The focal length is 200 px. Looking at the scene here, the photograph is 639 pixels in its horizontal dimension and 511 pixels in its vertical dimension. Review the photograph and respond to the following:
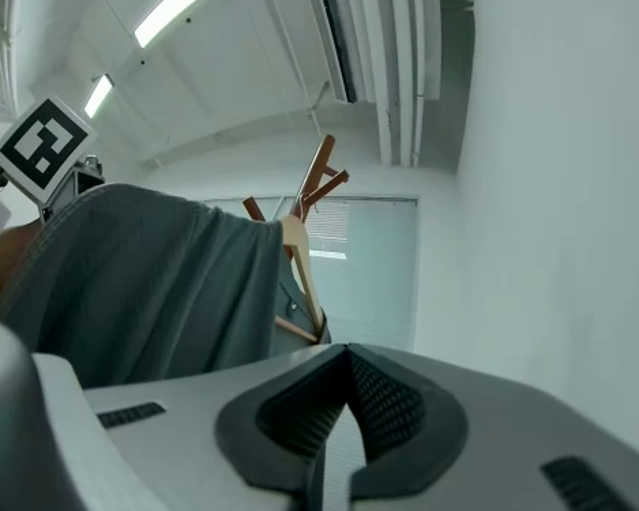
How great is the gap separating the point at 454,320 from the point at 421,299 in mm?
233

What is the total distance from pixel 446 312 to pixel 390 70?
146.8cm

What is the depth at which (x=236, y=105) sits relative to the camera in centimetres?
171.4

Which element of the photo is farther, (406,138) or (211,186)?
(211,186)

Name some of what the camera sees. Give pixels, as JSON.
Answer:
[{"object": "grey cloth", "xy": [143, 285]}, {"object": "wooden hanger", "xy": [303, 263]}]

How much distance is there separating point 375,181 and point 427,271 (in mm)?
807

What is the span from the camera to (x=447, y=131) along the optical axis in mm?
1328

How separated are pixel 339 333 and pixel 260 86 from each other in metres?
2.096

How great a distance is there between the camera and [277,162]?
6.328 ft

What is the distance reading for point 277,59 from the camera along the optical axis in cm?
120.9

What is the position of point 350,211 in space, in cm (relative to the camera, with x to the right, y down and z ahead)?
(23.8, -33.6, 154.5)

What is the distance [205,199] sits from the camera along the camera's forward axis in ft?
7.239

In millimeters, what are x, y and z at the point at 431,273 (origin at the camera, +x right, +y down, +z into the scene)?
(690, 117, 1162)

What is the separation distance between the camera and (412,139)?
125.6 centimetres

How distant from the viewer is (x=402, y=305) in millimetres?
1215

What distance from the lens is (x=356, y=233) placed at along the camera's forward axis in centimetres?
147.8

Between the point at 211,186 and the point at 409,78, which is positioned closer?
the point at 409,78

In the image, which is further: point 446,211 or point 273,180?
point 273,180
